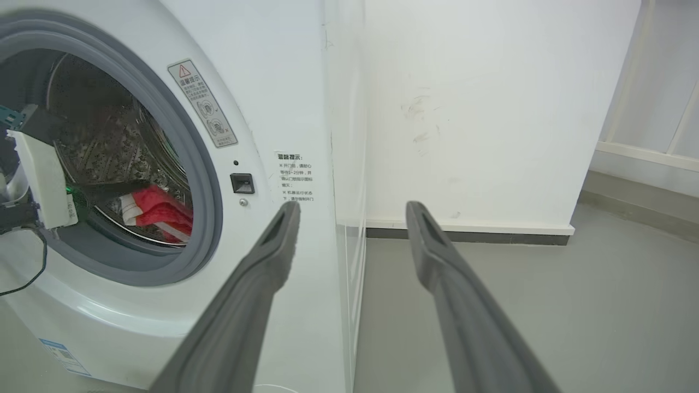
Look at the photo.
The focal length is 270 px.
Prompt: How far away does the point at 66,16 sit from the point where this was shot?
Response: about 22.7 centimeters

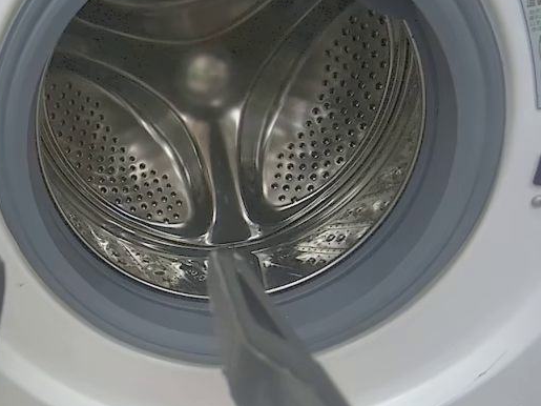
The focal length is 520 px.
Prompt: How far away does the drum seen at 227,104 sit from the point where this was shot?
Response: about 73.9 centimeters

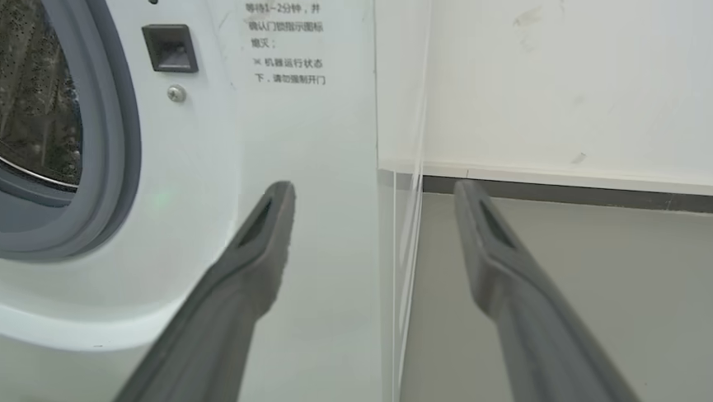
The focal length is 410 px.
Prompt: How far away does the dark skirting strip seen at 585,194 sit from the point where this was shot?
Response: about 80.9 centimeters

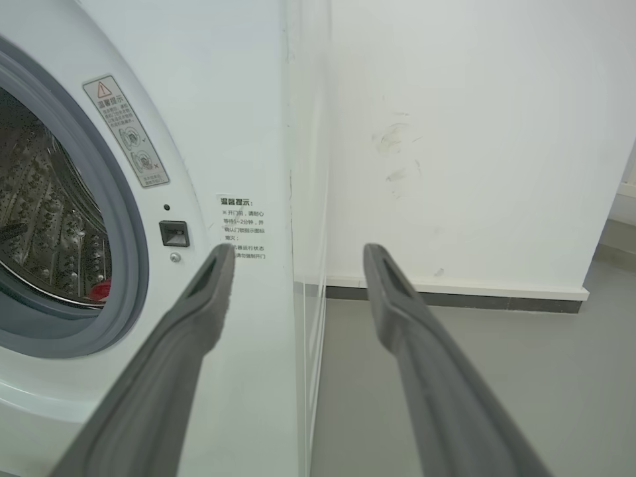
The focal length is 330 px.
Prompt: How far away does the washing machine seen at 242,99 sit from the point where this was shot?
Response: about 19.1 centimeters

